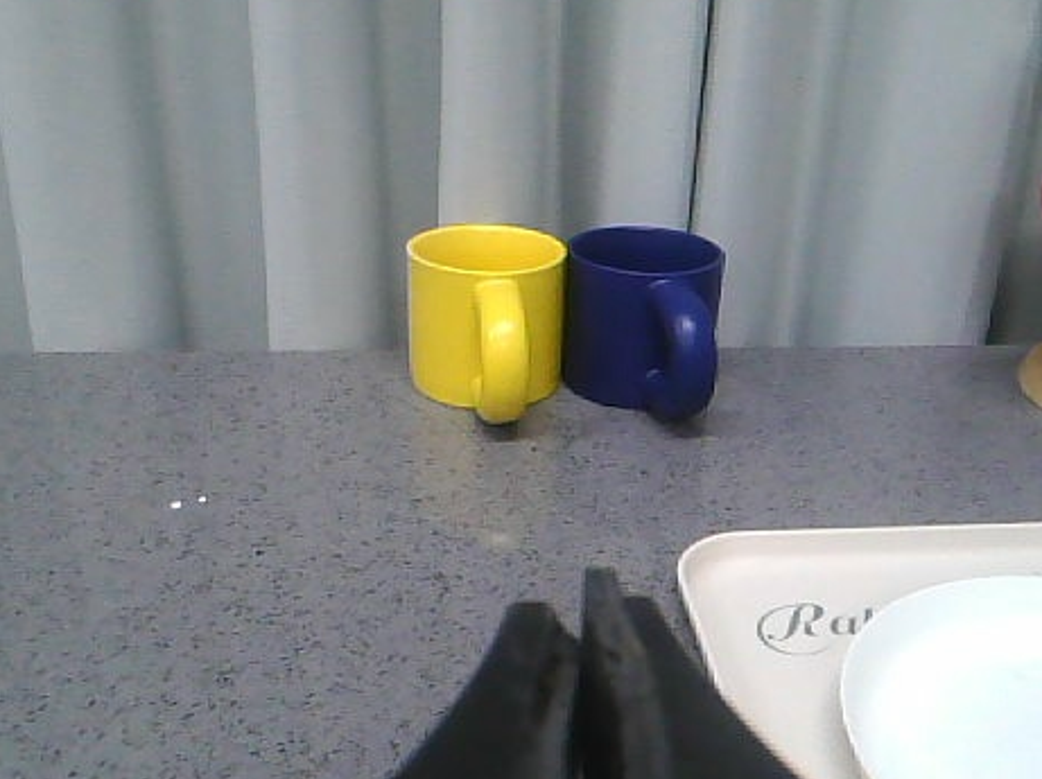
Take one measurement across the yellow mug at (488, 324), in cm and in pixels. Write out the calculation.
Real size ~ 8.4 cm
Endpoints: (410, 324), (561, 324)
Size in the image = 561 - 410 = 151 px
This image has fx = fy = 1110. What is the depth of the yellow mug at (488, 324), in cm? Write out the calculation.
Depth = focal length * real size / size in the image = 1110 * 8.4 / 151 = 61.7 cm
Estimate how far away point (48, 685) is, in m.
0.396
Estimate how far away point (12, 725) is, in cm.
37.8
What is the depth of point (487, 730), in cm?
9.0
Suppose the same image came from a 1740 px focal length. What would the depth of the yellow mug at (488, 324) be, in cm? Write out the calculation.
Depth = focal length * real size / size in the image = 1740 * 8.4 / 151 = 96.8 cm
